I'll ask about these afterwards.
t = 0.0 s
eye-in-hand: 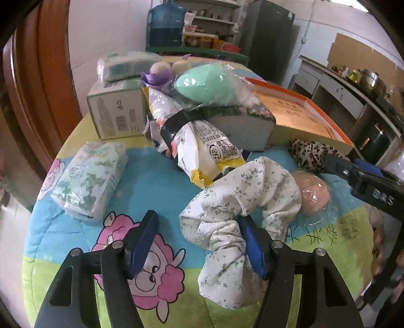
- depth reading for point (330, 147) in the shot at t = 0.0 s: 13.3cm
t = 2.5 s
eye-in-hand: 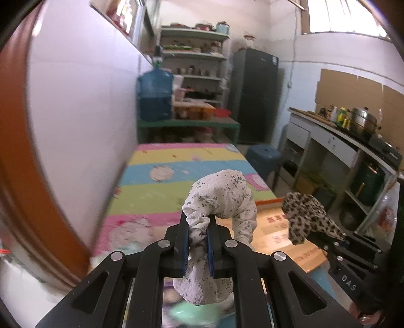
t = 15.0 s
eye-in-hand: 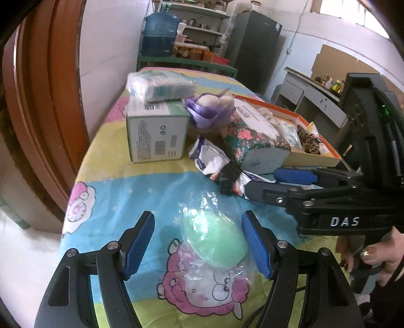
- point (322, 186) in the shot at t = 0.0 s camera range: 11.8cm
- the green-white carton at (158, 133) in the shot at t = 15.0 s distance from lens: 16.0cm
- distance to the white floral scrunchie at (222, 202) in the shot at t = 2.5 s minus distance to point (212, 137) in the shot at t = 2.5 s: -181.5cm
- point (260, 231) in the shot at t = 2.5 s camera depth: 34.1cm
